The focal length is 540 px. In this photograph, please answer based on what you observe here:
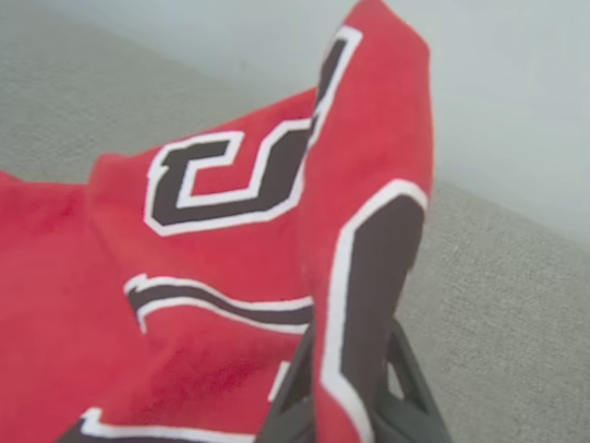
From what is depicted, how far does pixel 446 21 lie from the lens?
415 mm

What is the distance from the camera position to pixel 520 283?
262mm

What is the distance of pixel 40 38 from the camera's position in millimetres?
371

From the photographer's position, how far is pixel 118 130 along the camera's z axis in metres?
0.305

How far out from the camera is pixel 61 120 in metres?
0.303

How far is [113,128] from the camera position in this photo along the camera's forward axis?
306 mm

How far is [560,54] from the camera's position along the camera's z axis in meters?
0.386

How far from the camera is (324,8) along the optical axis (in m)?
0.457

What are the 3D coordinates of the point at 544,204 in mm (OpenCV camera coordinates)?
(213, -17, 443)

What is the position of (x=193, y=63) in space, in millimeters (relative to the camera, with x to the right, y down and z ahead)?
(-90, -142, 543)

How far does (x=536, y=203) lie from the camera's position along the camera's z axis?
1.466 ft

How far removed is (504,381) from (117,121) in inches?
9.39

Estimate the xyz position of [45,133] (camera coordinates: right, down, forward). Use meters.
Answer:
(-0.121, -0.041, 0.292)

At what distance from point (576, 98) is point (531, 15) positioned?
0.222ft
